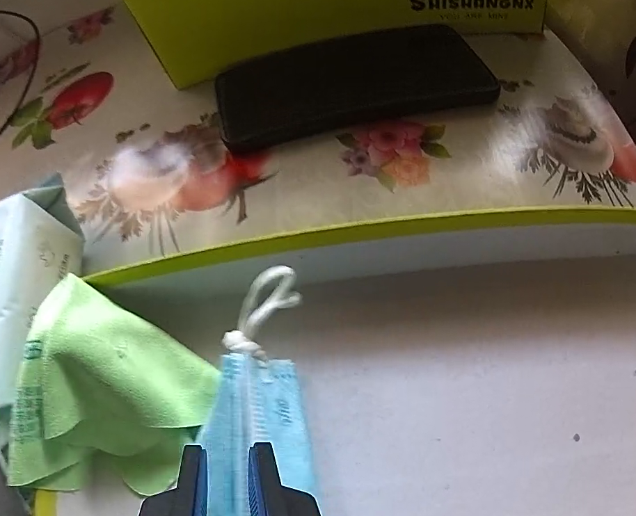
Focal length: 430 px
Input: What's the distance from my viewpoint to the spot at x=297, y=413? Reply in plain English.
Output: Roughly 14.5 cm.
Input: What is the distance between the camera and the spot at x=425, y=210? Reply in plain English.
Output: I'd say 19.9 cm.
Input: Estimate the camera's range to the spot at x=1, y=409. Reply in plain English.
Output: Roughly 12.3 cm.
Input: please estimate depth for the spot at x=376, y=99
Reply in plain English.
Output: 22.6 cm, roughly.
